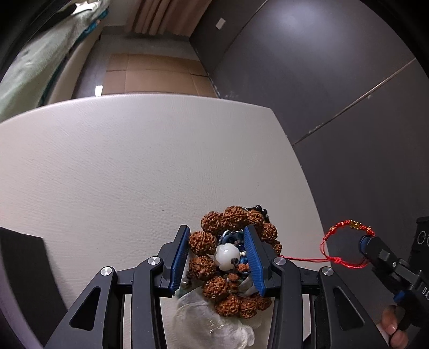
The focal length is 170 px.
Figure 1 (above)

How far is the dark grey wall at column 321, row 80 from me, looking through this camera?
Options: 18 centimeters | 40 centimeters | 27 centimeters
40 centimeters

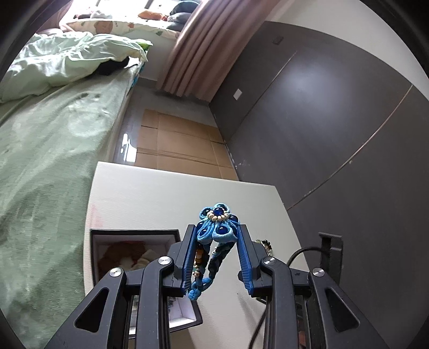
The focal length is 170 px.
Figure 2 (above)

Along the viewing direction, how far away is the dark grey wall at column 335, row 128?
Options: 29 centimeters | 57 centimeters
57 centimeters

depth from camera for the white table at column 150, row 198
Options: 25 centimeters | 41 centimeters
25 centimeters

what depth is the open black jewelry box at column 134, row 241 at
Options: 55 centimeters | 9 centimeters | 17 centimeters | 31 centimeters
17 centimeters

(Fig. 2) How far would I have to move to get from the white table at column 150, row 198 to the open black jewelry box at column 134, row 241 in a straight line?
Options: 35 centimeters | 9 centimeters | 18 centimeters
9 centimeters

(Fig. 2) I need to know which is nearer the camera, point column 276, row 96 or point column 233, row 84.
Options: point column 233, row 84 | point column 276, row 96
point column 276, row 96

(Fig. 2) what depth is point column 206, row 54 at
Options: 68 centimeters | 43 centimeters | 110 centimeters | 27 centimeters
110 centimeters

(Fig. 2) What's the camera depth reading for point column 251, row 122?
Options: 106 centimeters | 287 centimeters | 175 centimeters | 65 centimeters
106 centimeters

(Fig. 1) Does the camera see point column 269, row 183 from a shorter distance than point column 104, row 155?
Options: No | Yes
No

